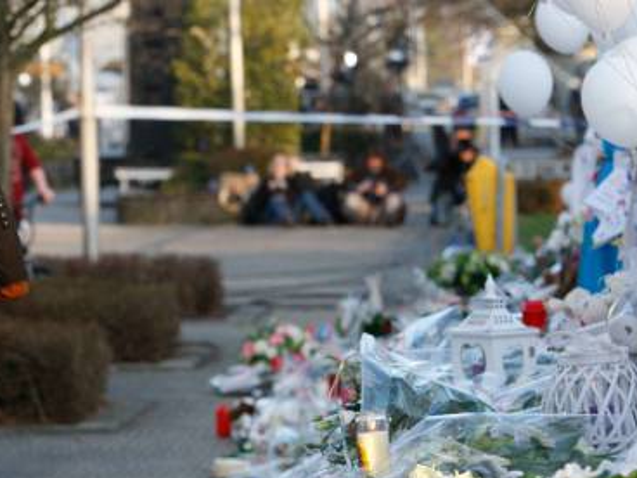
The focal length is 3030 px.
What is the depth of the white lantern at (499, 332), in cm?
971.5
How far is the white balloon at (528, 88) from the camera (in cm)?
1441.0
